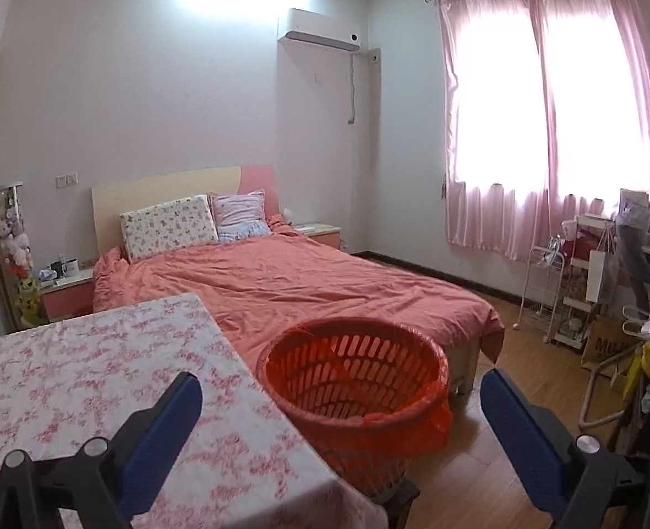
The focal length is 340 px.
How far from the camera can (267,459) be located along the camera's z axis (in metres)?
0.283

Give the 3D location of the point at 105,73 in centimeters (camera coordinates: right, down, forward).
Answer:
(-163.4, -142.9, 181.8)

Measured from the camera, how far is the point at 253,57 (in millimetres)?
2464

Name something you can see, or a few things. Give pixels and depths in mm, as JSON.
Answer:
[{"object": "salmon cover", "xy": [301, 281], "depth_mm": 1566}, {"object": "orange slatted basket", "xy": [353, 383], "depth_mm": 611}]

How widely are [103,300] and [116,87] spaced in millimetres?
1627

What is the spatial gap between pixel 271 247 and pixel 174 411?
2.139 m

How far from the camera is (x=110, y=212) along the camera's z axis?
2030 millimetres

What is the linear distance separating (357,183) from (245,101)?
1421 mm

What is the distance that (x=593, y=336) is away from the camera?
4.565 ft

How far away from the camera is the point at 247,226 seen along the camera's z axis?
8.123 feet

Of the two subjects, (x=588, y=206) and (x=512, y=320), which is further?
(x=512, y=320)

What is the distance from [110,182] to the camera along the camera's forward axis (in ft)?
6.779

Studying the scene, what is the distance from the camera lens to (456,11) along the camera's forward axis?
2.135 meters

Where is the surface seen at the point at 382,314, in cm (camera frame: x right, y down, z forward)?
(20.0, 17.4, 115.6)

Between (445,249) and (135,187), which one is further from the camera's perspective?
(445,249)

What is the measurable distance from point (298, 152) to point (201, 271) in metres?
1.615

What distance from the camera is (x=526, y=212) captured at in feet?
6.837

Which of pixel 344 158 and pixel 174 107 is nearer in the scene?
pixel 174 107
